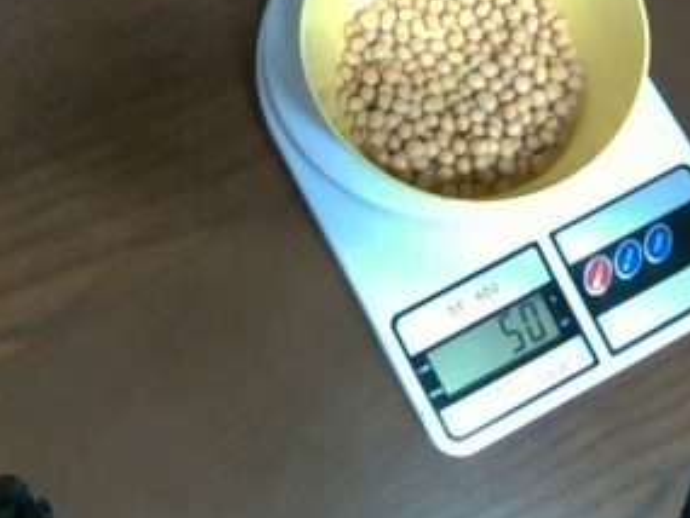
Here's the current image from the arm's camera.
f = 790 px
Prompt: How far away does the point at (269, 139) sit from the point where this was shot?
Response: I'd estimate 13.5 inches.

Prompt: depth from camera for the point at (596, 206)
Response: Around 12.4 inches.

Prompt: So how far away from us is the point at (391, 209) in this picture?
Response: It's about 12.0 inches away.

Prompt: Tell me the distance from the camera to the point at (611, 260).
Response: The depth is 12.4 inches.

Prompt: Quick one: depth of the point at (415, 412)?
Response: About 12.7 inches from the camera.

